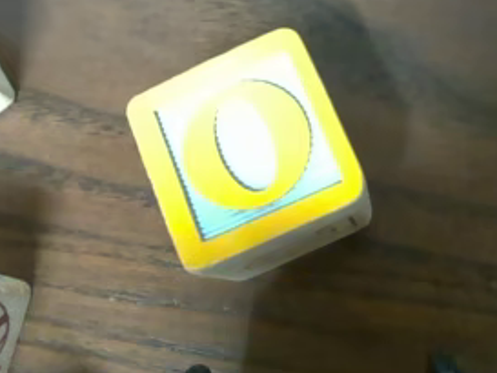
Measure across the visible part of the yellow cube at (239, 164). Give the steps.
Real size ≈ 2.9 cm
Opposite edges: (158, 201), (338, 120)
Apparent size = sqrt((338 - 158)^2 + (201 - 120)^2) = 197 px
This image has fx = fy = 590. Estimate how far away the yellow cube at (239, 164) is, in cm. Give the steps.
Depth = focal length * real size / apparent size = 590 * 2.9 / 197 = 8.7 cm
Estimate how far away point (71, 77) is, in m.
0.13
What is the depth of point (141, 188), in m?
0.12
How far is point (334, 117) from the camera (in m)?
0.09
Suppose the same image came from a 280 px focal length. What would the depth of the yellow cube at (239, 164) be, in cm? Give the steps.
Depth = focal length * real size / apparent size = 280 * 2.9 / 197 = 4.1 cm
